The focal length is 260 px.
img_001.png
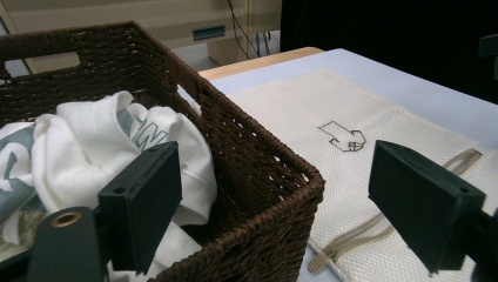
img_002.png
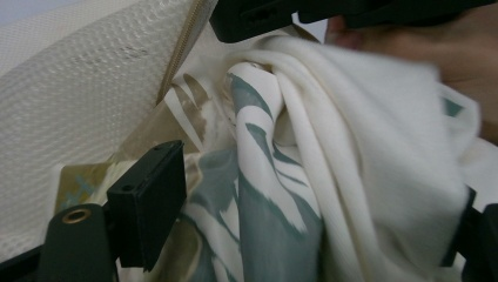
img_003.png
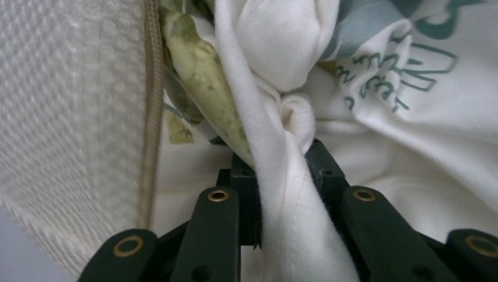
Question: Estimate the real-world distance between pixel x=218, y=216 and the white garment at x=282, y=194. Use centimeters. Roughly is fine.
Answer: 2 centimetres

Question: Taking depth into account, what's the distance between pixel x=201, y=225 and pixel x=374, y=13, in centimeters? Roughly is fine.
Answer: 9 centimetres

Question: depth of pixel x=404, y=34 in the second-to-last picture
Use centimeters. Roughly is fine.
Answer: 13 centimetres

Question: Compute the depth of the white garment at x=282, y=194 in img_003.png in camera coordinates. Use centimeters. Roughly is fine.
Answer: 7 centimetres

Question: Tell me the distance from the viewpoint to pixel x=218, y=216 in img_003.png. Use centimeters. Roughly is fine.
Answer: 6 centimetres

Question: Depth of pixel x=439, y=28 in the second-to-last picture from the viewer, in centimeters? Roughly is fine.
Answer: 12 centimetres

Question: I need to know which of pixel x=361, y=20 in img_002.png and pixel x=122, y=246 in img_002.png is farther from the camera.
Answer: pixel x=361, y=20 in img_002.png

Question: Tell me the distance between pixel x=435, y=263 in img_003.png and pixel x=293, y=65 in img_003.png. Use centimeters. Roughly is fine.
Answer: 7 centimetres

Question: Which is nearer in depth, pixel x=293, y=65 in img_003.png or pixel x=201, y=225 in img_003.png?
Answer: pixel x=201, y=225 in img_003.png

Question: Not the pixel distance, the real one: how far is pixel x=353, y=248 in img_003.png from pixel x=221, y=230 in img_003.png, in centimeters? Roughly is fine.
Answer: 3 centimetres

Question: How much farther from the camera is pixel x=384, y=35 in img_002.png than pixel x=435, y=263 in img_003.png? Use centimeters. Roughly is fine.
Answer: 8 centimetres

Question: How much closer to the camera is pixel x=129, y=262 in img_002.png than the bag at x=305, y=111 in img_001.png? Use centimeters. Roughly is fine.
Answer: 35 centimetres

